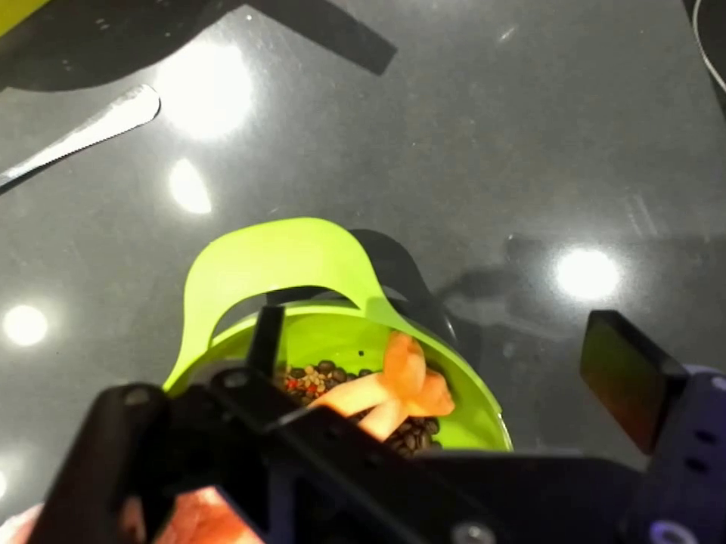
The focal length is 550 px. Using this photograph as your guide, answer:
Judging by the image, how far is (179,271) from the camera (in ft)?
1.102

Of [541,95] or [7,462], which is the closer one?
[541,95]

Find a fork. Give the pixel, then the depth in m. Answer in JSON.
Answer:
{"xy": [54, 155], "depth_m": 0.322}

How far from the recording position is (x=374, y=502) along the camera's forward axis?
76 mm

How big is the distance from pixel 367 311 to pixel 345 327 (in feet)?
0.221

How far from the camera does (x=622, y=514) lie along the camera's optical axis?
8.4cm

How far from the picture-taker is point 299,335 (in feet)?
1.067

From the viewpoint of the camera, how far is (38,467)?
358 millimetres

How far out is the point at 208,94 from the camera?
316 millimetres

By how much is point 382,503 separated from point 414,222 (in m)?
0.263

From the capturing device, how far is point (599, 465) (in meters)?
0.097

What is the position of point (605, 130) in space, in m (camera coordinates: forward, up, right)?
(0.319, 0.080, 0.136)

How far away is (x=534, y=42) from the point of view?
310 mm

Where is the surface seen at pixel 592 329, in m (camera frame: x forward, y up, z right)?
(0.160, -0.016, 0.065)

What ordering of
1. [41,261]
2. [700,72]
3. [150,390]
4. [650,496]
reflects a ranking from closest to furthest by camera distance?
[650,496] < [150,390] < [700,72] < [41,261]

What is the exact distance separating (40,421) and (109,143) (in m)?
0.186

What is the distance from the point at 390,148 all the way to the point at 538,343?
0.485 feet

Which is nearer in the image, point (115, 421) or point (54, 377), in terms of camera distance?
point (115, 421)
